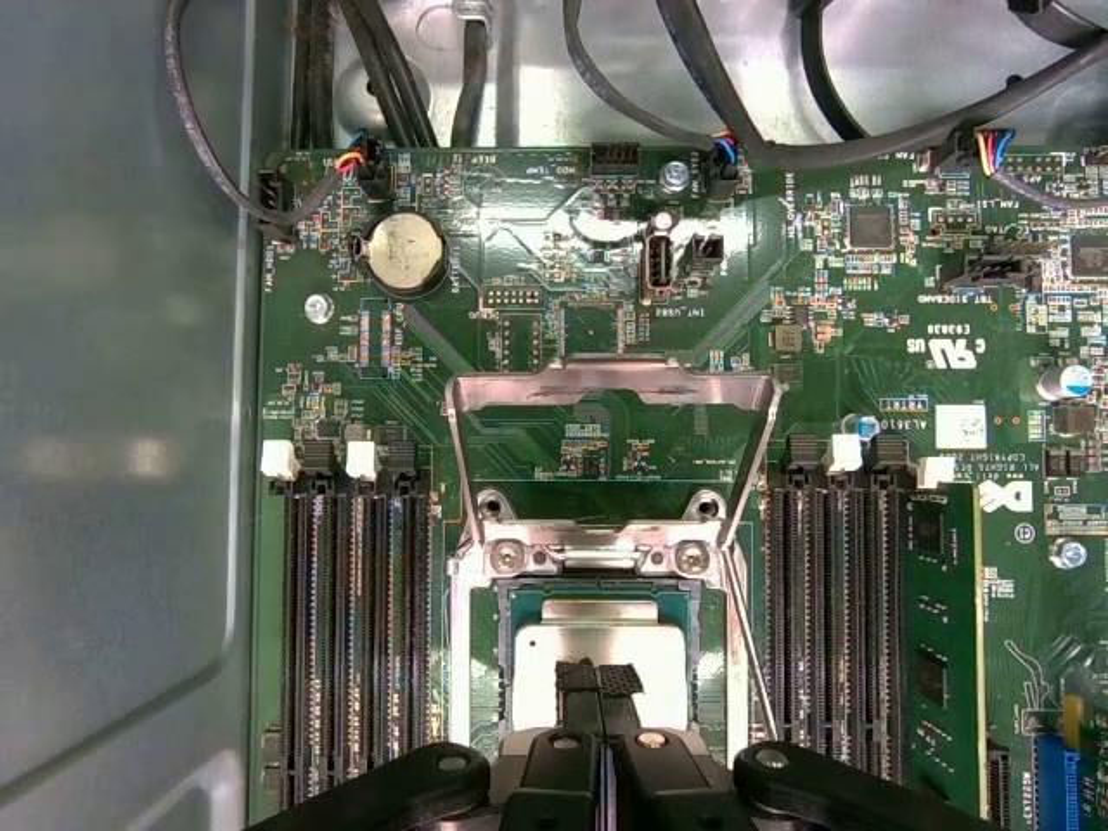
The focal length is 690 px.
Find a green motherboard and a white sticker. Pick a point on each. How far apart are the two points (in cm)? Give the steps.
Green motherboard: pixel (913, 310), depth ≈ 17.9 cm
White sticker: pixel (959, 423), depth ≈ 17.7 cm
Gap across the image ≈ 3.2 cm
Depth gap = 17.9 - 17.7 = 0.2 cm
Straight-line distance = √(gap across the image² + depth gap²) = √(3.2² + 0.2²) = 3.2 cm
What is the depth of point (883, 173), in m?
0.18
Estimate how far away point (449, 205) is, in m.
0.18
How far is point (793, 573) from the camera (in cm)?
17.3
